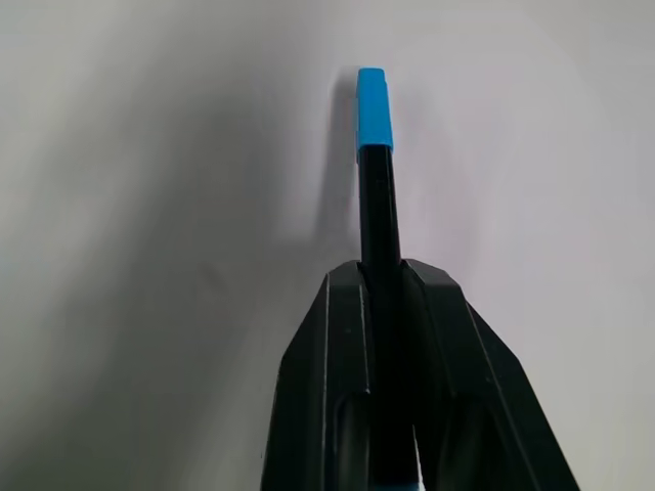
From where this photo was taken, how far away is the surface at <299, 47>?
A: 324 mm
B: 165 mm
B
the depth at the bright blue cap seen at <375, 107>?
A: 121 mm
B: 234 mm
C: 453 mm
A
Could you tell me how far apart the black marker seen at <377, 205> and the bright blue cap seen at <375, 107> really are?
A: 57 mm
B: 37 mm
B
